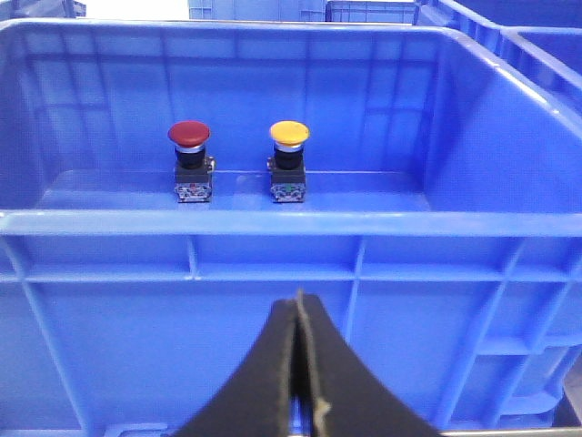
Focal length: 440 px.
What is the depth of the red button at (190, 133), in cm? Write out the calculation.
Actual size ≈ 3.5 cm
Edges: (168, 133), (209, 133)
Apparent size = 209 − 168 = 41 px
Distance from the camera = focal length × actual size ÷ apparent size = 440 × 3.5 ÷ 41 = 37.6 cm
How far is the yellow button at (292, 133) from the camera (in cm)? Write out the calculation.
Actual size ≈ 3.4 cm
Edges: (270, 133), (308, 133)
Apparent size = 308 − 270 = 38 px
Distance from the camera = focal length × actual size ÷ apparent size = 440 × 3.4 ÷ 38 = 39.4 cm
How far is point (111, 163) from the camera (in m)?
0.461
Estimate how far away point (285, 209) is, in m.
0.422
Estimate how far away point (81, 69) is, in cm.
40.8
